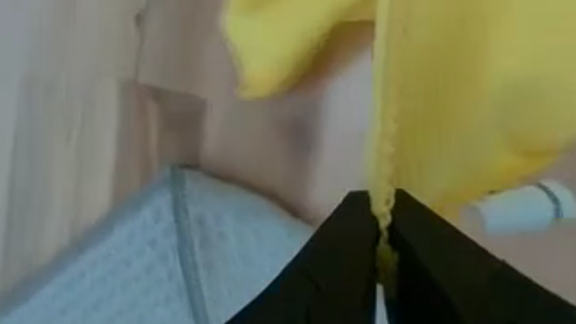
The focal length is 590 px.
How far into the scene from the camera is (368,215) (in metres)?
0.093

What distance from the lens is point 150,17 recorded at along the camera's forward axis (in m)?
0.219

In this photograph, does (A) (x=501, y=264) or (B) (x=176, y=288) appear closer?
(A) (x=501, y=264)

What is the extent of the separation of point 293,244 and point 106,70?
0.099 metres

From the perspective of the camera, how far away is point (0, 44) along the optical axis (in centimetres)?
24.9

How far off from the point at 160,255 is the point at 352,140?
85mm

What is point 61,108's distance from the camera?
240mm

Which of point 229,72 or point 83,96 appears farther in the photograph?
point 83,96

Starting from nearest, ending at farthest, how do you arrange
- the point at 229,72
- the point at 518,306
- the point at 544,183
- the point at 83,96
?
the point at 518,306 → the point at 544,183 → the point at 229,72 → the point at 83,96

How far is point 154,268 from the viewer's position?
0.226 meters

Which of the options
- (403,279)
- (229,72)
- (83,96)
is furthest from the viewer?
(83,96)

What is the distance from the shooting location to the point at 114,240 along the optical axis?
233 mm

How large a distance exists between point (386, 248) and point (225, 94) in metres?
0.132

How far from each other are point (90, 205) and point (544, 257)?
6.61 inches

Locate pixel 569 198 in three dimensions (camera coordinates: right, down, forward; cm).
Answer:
(8.2, 1.1, 17.0)

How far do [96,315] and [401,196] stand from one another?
178 mm

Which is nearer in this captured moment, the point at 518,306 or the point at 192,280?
the point at 518,306

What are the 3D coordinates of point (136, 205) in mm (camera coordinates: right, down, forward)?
(-57, 16, 227)

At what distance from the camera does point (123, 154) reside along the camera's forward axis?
9.09 inches

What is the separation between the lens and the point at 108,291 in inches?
9.34

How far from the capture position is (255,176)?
0.210 metres

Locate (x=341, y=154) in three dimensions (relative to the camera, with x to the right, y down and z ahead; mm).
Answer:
(18, -3, 196)

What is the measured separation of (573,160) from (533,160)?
0.014 m
